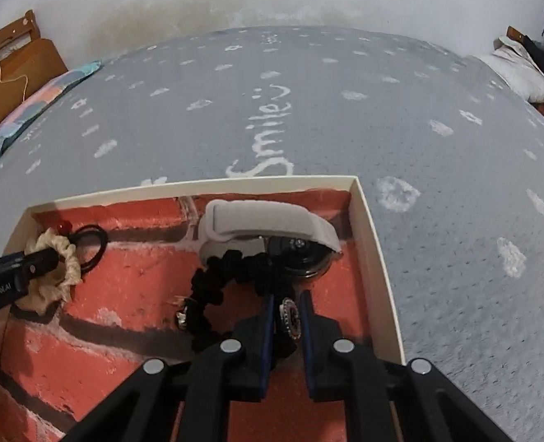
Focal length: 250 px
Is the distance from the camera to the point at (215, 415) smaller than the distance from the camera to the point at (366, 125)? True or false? True
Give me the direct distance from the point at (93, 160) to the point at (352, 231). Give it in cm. ~32.7cm
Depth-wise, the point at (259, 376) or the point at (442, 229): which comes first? The point at (259, 376)
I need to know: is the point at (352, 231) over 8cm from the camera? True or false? True
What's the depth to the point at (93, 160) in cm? ~27.3cm
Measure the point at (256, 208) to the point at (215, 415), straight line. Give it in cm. ~10.7cm
